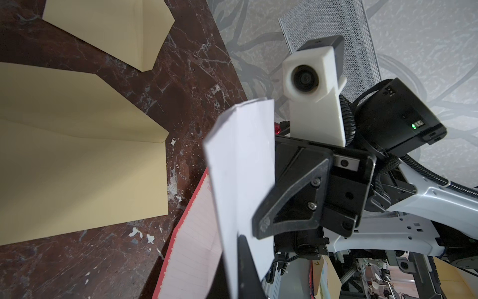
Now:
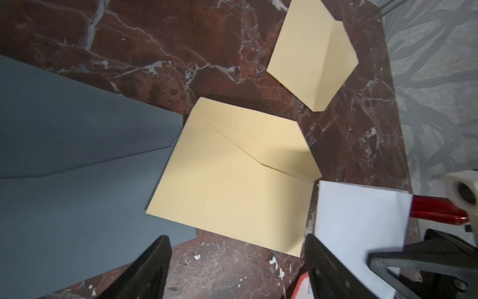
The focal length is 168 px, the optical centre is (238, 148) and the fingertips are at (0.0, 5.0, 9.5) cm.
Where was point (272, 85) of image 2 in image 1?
[62, 39]
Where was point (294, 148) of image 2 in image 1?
[113, 108]
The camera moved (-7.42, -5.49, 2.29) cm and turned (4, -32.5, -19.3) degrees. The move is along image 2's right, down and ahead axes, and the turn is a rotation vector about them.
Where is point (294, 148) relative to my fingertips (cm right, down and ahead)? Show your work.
Same point in image 1: (113, 108)
Lens distortion: small
Corrected for the turn = (113, 108) rotated by (-4, 32.5, 19.3) degrees = (239, 109)
Parallax in x = 239 - 294 = -55 px
Pixels from centre = 239 - 238 = 1 px
Depth = (focal length * move right - pixels from centre * move ahead) / parallax = (168 * (-7.42) - 1 * 2.29) / (-55) = (-1246.56 - 2.29) / (-55) = -1248.85 / (-55) = 22.7 cm
Right of the camera = (x - centre x) * depth / focal length = (294 - 238) * 22.7 / 168 = 7.6 cm
Down from the camera = (y - centre y) * depth / focal length = (148 - 148) * 22.7 / 168 = 0.0 cm
Offset = (right, down, depth) - fingertips = (7.6, 0.0, 22.7) - (0.0, 5.0, 9.5) = (7.6, -5.0, 13.2) cm
Is that point where the fingertips would close? no
